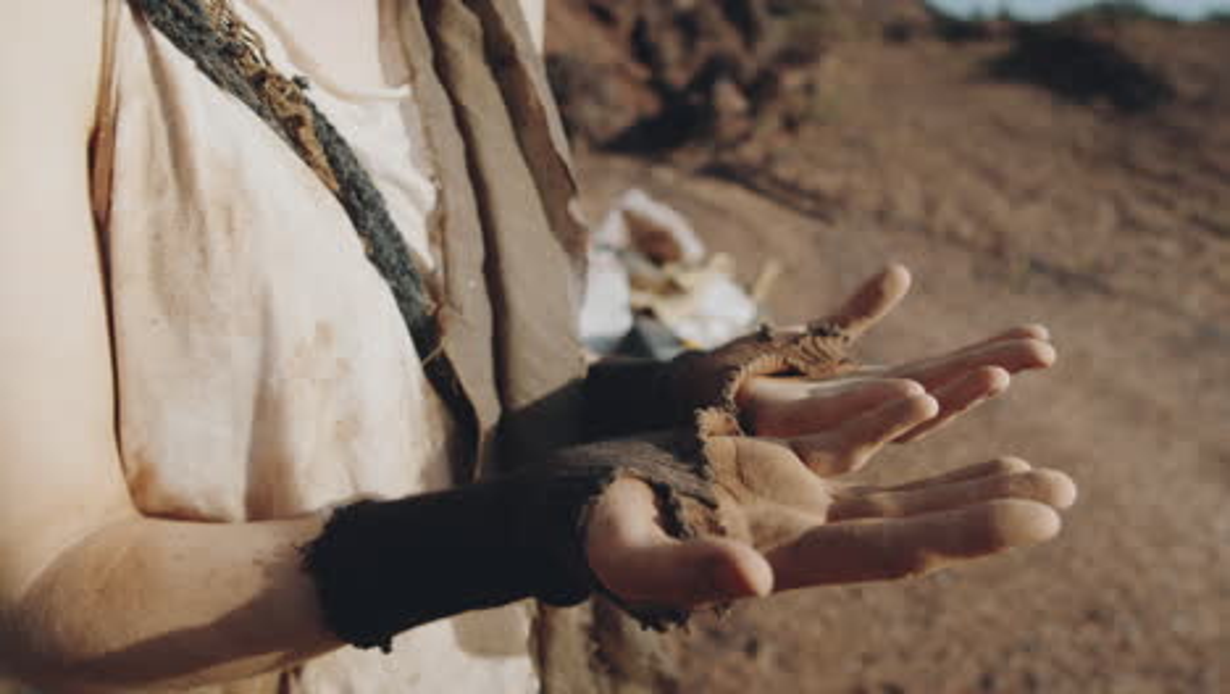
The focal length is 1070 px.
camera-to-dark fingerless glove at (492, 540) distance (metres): 0.38
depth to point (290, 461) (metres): 0.42
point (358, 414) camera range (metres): 0.45
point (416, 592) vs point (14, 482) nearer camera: point (14, 482)
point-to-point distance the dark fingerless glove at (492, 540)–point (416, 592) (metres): 0.03
